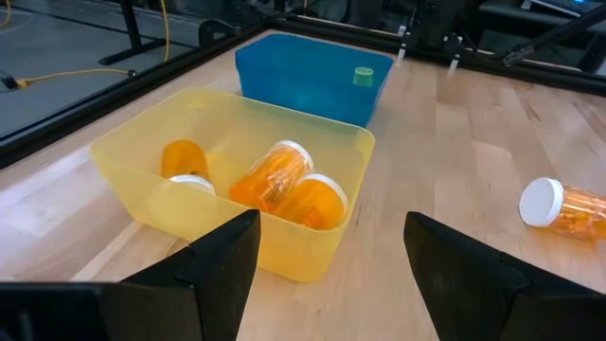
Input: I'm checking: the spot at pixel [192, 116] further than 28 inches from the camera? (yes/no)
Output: No.
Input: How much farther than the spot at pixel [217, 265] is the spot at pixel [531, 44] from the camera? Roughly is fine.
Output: 21 inches.
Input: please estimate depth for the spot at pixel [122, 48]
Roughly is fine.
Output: 117 inches.
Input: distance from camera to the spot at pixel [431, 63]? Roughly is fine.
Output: 26 inches.
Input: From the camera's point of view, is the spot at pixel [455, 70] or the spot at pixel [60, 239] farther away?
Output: The spot at pixel [455, 70].
